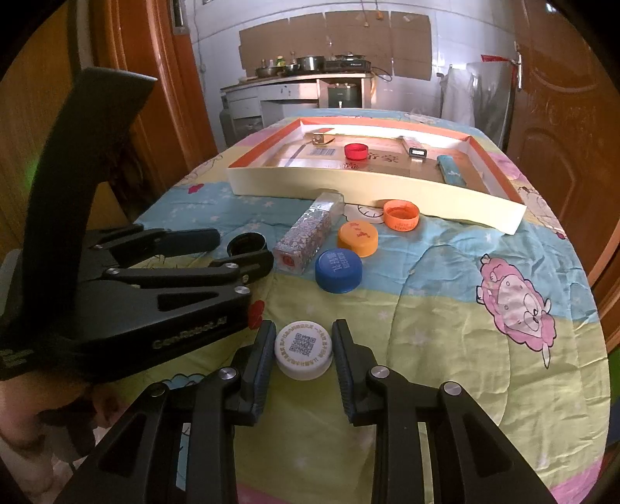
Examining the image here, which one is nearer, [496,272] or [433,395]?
[433,395]

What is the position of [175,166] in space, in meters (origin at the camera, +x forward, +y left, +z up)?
(0.310, 0.202, 0.153)

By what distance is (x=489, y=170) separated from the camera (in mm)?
216

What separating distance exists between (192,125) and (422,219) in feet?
1.183

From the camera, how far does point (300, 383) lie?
0.109 metres

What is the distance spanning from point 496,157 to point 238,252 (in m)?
0.460

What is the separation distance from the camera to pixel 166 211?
247 mm

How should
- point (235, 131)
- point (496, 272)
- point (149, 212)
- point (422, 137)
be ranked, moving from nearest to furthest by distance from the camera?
1. point (496, 272)
2. point (149, 212)
3. point (422, 137)
4. point (235, 131)

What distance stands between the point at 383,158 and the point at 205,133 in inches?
11.50

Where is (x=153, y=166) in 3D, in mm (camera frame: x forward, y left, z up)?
(275, 221, 143)

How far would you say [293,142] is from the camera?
342 millimetres

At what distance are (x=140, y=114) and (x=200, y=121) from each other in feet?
0.380

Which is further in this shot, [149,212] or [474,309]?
[149,212]

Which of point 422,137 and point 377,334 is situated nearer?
point 377,334

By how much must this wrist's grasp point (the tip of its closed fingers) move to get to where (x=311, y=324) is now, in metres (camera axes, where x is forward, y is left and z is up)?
(-0.010, -0.002, 0.006)

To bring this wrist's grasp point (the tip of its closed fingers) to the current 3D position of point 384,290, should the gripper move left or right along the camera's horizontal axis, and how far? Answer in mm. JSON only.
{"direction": "right", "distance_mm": 47}

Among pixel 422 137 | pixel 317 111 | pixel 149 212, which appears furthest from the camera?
pixel 317 111

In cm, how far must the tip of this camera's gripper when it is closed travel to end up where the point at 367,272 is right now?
5.6

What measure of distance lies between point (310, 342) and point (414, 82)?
222.1cm

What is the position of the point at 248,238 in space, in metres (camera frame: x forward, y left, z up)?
(0.178, 0.044, 0.020)

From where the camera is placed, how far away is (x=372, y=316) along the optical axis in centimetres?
13.1

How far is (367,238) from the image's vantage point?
0.526 ft

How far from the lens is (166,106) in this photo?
251 millimetres

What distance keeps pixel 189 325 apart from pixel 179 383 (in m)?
0.065

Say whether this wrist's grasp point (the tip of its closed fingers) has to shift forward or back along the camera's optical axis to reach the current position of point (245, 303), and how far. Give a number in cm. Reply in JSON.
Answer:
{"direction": "back", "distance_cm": 3.0}

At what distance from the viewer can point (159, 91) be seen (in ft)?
0.742

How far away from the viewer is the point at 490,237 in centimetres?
15.9
